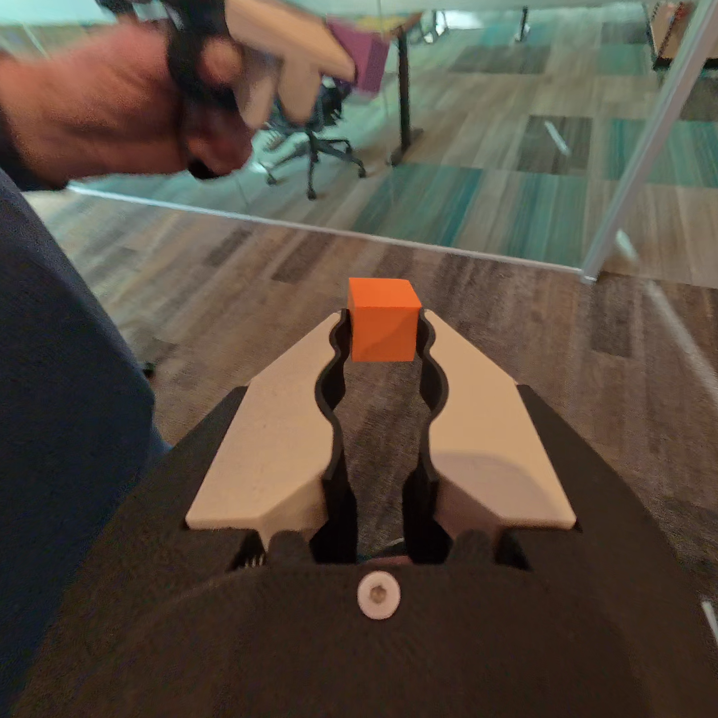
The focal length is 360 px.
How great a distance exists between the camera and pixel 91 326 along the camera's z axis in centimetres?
27.5

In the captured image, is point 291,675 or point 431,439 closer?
point 291,675

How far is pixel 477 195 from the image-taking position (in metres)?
2.08

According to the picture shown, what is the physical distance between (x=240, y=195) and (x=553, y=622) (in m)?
2.76

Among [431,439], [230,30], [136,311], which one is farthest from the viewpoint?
[136,311]

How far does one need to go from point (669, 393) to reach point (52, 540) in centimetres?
160.3

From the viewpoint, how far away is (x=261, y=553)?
0.07 meters

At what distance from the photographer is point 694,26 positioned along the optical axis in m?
0.91

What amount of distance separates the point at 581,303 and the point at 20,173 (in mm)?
1727

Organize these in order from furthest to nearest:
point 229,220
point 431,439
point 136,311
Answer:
point 229,220 > point 136,311 > point 431,439

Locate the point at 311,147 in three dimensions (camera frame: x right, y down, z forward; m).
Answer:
(-0.295, -1.382, 2.304)

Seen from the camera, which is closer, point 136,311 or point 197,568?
point 197,568

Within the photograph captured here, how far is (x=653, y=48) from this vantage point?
313.8cm

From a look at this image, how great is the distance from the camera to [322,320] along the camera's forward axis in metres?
1.65

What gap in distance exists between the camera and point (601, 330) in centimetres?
139.0

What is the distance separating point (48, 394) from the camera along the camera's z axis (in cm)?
15.6

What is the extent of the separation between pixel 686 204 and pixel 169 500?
103.23 inches

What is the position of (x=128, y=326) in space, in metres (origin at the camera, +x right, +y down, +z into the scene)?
(-1.088, -0.165, 1.796)

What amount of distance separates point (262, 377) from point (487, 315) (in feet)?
5.12

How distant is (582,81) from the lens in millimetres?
2910

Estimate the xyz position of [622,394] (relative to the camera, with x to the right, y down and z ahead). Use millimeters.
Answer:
(943, 122, 1219)

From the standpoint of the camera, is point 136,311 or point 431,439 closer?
point 431,439

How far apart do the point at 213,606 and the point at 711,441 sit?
1.56 metres
